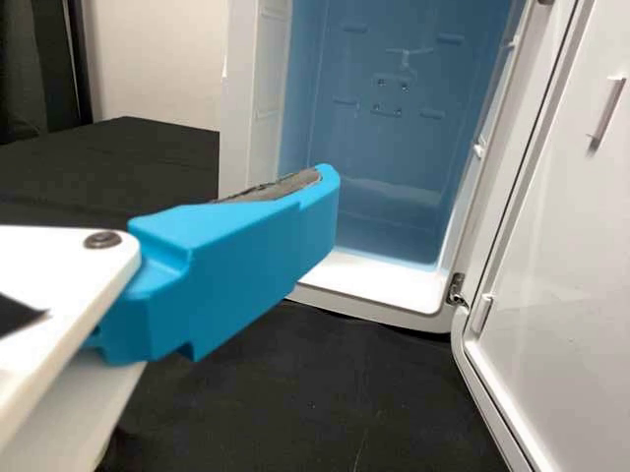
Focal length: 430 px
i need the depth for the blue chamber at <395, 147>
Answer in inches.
21.8 inches
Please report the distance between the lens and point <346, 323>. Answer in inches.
16.9 inches
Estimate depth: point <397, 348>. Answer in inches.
16.0 inches
